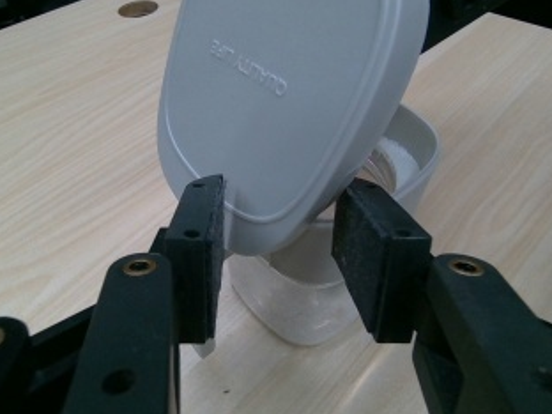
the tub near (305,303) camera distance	18.7 centimetres
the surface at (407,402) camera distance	18.1 centimetres
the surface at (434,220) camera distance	25.0 centimetres
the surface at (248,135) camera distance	11.7 centimetres
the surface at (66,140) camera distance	30.1 centimetres
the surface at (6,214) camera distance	25.1 centimetres
